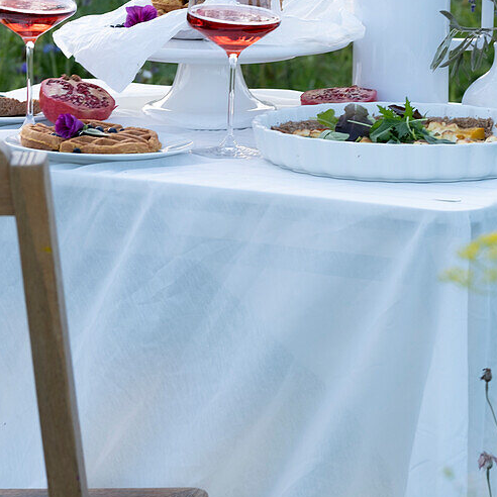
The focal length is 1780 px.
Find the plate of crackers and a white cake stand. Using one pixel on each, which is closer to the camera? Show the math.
Plate of crackers: pixel (93, 142), depth ≈ 171.9 cm
White cake stand: pixel (212, 84), depth ≈ 195.4 cm
Depths: 171.9 < 195.4
Answer: plate of crackers
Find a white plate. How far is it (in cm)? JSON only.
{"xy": [407, 154], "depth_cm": 161.0}
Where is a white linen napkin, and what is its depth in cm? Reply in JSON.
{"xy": [145, 37], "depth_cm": 183.7}
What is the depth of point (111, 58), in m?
1.843
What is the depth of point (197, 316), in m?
1.657
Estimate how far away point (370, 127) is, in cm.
167.4
